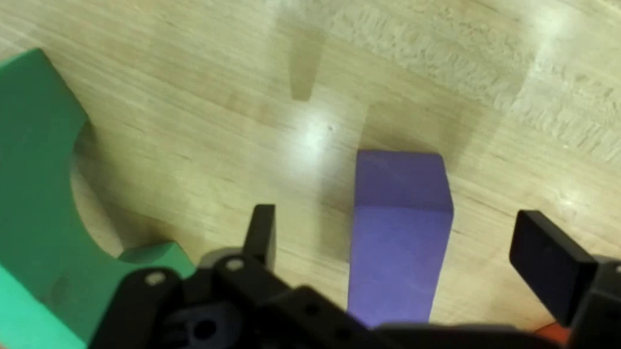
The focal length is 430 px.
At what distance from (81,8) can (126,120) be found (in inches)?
1.98

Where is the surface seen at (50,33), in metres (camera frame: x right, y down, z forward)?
(-0.107, -0.058, 0.180)

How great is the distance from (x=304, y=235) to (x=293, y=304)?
14.2 centimetres

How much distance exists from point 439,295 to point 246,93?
0.522 ft

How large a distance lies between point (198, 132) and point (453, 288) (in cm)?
16.3

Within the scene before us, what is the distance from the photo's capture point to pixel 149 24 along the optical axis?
0.172m

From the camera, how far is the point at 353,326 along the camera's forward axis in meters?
0.085

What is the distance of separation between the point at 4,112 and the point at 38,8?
0.147ft

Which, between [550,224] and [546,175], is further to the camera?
[546,175]

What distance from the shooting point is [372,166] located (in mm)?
181

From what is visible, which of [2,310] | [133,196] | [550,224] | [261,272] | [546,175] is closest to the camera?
[261,272]

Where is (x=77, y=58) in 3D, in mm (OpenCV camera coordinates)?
(-99, -49, 185)

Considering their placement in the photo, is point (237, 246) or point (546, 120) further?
point (237, 246)

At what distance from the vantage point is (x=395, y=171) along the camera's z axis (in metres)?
0.177

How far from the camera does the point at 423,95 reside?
17.7 centimetres

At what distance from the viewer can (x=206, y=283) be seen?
11.2 cm

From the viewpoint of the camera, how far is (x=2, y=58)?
0.620 ft

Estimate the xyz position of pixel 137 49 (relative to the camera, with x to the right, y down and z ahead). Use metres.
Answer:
(-0.071, -0.052, 0.180)

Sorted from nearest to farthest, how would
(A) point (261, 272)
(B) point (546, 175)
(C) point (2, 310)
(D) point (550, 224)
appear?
(A) point (261, 272) → (D) point (550, 224) → (C) point (2, 310) → (B) point (546, 175)

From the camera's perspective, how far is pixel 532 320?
254mm

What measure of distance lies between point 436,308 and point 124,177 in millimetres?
190

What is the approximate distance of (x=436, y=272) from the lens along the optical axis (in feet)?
0.575
